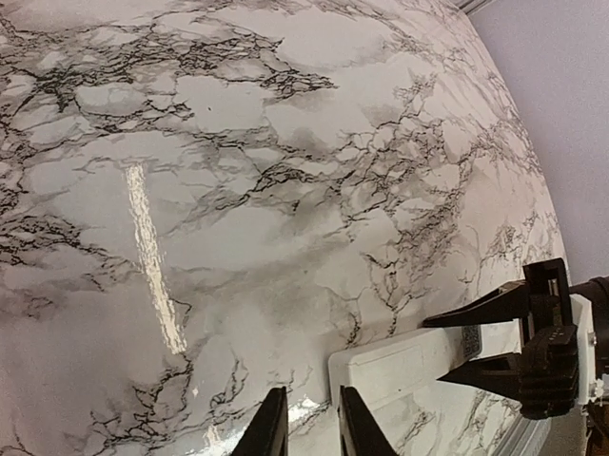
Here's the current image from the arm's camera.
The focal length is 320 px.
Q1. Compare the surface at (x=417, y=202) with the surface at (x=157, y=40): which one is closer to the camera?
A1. the surface at (x=157, y=40)

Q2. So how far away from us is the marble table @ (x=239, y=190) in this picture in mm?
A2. 169 mm

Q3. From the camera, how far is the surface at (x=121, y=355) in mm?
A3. 118 mm

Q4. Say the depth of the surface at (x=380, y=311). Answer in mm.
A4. 204 mm

